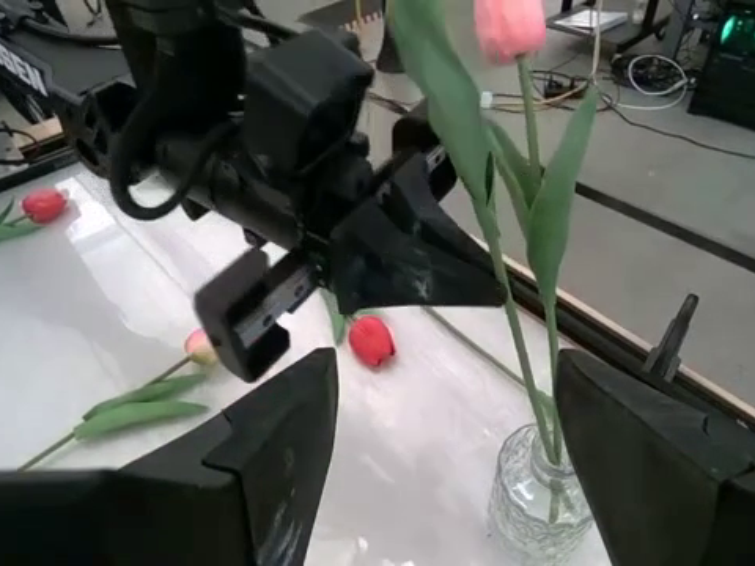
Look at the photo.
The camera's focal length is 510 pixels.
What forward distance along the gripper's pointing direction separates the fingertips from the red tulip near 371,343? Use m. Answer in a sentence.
Moving straight along its axis, the tool tip reaches the level of the red tulip near 371,343 after 0.30 m.
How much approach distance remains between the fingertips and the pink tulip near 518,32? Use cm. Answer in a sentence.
Measured along the approach axis, the fingertips are short of the pink tulip near 518,32 by 15 cm.
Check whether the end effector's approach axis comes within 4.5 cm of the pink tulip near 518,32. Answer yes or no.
No.
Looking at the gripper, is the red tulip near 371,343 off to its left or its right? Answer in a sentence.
With the gripper as reference, the red tulip near 371,343 sits to the left.
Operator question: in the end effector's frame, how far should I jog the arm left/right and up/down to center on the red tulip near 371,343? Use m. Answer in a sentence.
The sideways and vertical offset from the gripper's axis to the red tulip near 371,343 is 0.04 m left and 0.14 m down.
